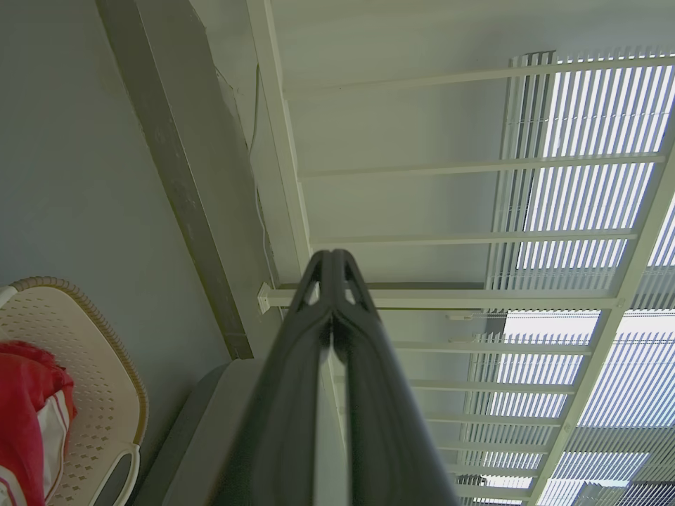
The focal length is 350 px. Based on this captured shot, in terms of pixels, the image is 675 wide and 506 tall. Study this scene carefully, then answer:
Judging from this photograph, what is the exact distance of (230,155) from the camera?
881 mm

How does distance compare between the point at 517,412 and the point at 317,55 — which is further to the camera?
the point at 517,412

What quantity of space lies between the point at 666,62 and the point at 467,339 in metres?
0.88

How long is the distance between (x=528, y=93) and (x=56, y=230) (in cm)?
100.6

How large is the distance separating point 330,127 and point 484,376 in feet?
3.24

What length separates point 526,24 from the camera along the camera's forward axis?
76.3 centimetres

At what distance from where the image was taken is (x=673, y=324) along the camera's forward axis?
1114mm

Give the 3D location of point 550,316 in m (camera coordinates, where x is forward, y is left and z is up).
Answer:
(1.081, -0.655, -0.195)

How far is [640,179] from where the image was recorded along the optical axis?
0.82 meters

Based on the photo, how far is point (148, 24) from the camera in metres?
0.56

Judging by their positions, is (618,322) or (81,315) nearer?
(81,315)

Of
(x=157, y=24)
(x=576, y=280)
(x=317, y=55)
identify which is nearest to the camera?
(x=157, y=24)

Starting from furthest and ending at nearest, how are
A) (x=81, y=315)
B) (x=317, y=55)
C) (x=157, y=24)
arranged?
(x=317, y=55)
(x=157, y=24)
(x=81, y=315)

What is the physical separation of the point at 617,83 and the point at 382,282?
81.1cm

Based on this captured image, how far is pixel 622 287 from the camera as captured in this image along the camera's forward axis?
912mm

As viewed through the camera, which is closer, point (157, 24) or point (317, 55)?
point (157, 24)

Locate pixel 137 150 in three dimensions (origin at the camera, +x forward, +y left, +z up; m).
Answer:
(0.640, 0.393, 0.202)

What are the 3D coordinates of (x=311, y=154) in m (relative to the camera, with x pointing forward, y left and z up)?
(1.036, 0.081, 0.304)

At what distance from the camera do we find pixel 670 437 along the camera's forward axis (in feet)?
4.48

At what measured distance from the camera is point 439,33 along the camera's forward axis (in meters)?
0.79

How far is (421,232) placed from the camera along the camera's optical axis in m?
1.13

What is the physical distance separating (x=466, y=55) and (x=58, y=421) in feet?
3.42

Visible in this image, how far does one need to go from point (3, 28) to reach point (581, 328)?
1.48 metres
